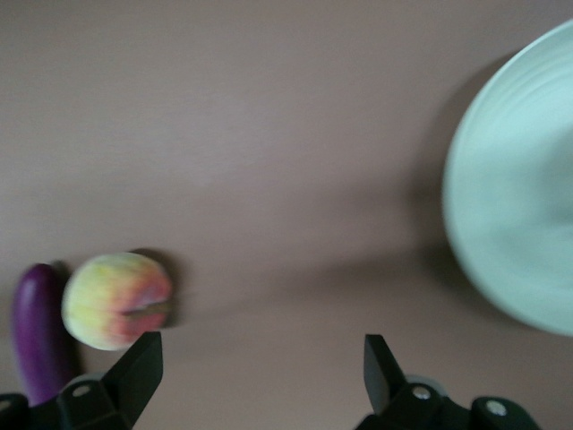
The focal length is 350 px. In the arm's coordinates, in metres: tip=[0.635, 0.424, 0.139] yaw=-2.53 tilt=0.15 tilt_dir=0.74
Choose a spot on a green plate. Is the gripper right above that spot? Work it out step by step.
Green plate: at (520, 206)
Spot straight below the gripper: (299, 261)
Gap right in the picture ≈ 0.177 m
Gap up in the picture ≈ 0.050 m
Picture right, in the arm's axes = (cos(yaw), sin(yaw)) = (cos(-2.53), sin(-2.53)) = (-0.819, -0.574)
Picture up, in the arm's axes = (-sin(yaw), cos(yaw)) = (0.574, -0.819)
Move = gap right × picture right + gap up × picture up = 0.177 × (-0.819, -0.574) + 0.050 × (0.574, -0.819) = (-0.116, -0.143) m
Goal = tip + move = (0.635, 0.424) + (-0.116, -0.143) = (0.519, 0.281) m
Distance to move = √((-0.116)² + (-0.143)²) = 0.184 m
Lined up (within 0.02 m)? 0.184 ≥ 0.02, so no
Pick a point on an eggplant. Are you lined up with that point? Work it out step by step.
Eggplant: at (41, 337)
Spot straight below the gripper: (299, 261)
Gap right in the picture ≈ -0.232 m
Gap up in the picture ≈ -0.067 m
Picture right, in the arm's axes = (cos(yaw), sin(yaw)) = (cos(-2.53), sin(-2.53)) = (-0.819, -0.574)
Picture up, in the arm's axes = (-sin(yaw), cos(yaw)) = (0.574, -0.819)
Move = gap right × picture right + gap up × picture up = -0.232 × (-0.819, -0.574) + (-0.067) × (0.574, -0.819) = (0.152, 0.188) m
Goal = tip + move = (0.635, 0.424) + (0.152, 0.188) = (0.787, 0.612) m
Distance to move = √(0.152² + 0.188²) = 0.242 m
Lined up (within 0.02 m)? 0.242 ≥ 0.02, so no
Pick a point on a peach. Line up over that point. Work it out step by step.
Peach: at (115, 300)
Spot straight below the gripper: (299, 261)
Gap right in the picture ≈ -0.131 m
Gap up in the picture ≈ -0.014 m
Picture right, in the arm's axes = (cos(yaw), sin(yaw)) = (cos(-2.53), sin(-2.53)) = (-0.819, -0.574)
Picture up, in the arm's axes = (-sin(yaw), cos(yaw)) = (0.574, -0.819)
Move = gap right × picture right + gap up × picture up = -0.131 × (-0.819, -0.574) + (-0.014) × (0.574, -0.819) = (0.099, 0.087) m
Goal = tip + move = (0.635, 0.424) + (0.099, 0.087) = (0.734, 0.511) m
Distance to move = √(0.099² + 0.087²) = 0.132 m
Already lined up (within 0.02 m)? 0.132 ≥ 0.02, so no
